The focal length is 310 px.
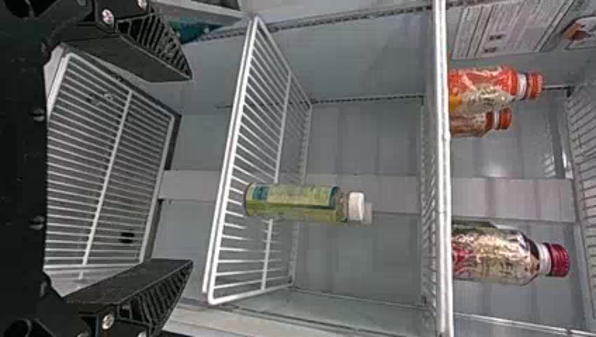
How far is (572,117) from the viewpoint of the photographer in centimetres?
60.8

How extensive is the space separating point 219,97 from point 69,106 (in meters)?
0.336

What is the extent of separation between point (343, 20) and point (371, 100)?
28.2 cm

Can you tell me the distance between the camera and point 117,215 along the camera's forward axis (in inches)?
29.78

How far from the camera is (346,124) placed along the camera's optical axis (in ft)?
2.542

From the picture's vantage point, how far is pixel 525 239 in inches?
14.08

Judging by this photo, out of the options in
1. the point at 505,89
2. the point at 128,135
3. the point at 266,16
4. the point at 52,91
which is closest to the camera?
the point at 505,89

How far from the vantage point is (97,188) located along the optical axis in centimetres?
72.9

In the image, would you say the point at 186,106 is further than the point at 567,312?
Yes

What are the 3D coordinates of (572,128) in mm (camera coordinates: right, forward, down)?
(540, 605, -77)

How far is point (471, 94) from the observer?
0.429 meters

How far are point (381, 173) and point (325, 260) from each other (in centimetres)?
24.4

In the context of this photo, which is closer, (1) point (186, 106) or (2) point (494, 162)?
(2) point (494, 162)

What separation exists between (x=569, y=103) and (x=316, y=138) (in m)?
0.540

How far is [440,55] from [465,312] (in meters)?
0.499

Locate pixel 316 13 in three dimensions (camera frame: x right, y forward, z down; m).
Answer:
(0.023, 0.499, -0.253)

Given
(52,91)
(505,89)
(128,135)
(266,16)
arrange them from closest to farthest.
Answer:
(505,89), (266,16), (52,91), (128,135)

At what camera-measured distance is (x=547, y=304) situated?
564 mm

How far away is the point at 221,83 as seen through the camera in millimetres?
749

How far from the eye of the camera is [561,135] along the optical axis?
633mm

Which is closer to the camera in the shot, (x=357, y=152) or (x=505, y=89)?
(x=505, y=89)

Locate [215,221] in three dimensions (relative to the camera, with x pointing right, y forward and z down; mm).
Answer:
(-120, 421, 75)

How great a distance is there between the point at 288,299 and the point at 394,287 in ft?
0.804
